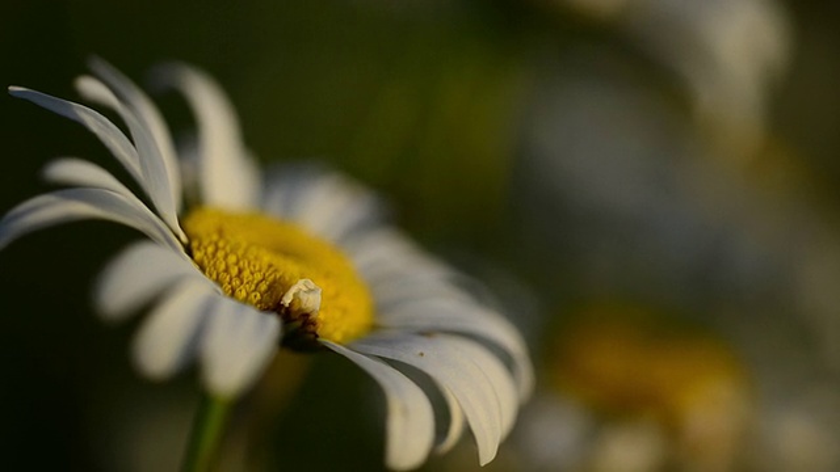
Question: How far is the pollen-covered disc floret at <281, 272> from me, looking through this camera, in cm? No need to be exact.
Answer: Approximately 13 centimetres

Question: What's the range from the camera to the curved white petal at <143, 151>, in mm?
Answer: Approximately 123 millimetres

